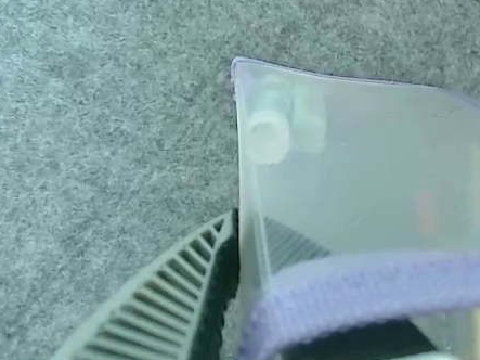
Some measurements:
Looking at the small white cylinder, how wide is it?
2.2 cm
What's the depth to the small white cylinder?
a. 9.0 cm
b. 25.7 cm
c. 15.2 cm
b
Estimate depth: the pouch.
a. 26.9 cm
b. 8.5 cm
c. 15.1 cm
a
